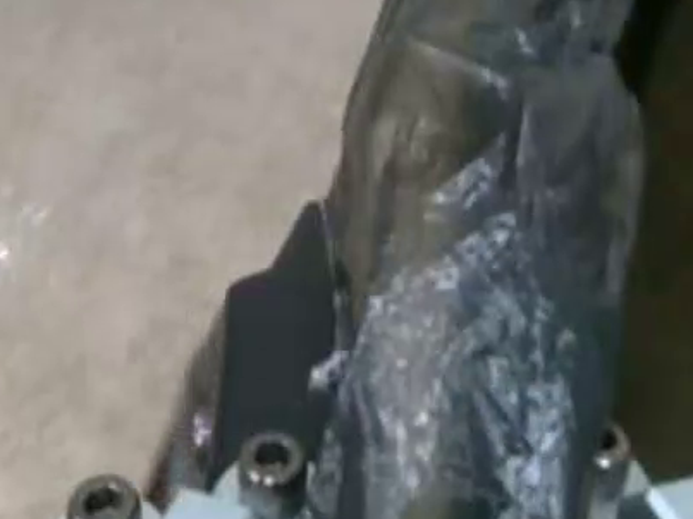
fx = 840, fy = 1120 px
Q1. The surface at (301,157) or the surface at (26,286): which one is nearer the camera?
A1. the surface at (26,286)

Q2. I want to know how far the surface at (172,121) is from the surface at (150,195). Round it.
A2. 5 centimeters

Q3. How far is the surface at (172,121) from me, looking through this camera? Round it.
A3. 52 centimeters

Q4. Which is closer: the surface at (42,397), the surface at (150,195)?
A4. the surface at (42,397)

